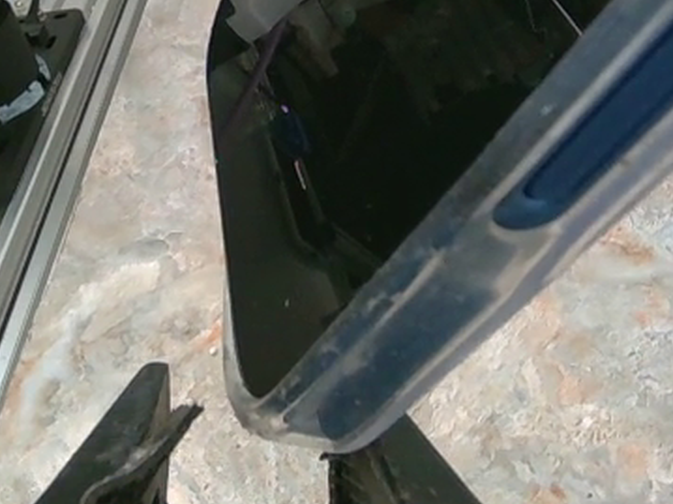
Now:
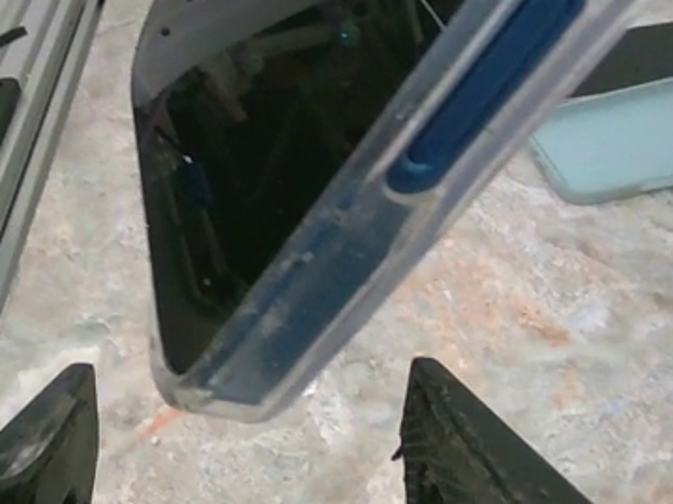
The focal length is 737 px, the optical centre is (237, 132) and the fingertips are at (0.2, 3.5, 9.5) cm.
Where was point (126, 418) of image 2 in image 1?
[184, 330]
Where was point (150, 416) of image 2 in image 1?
[208, 328]
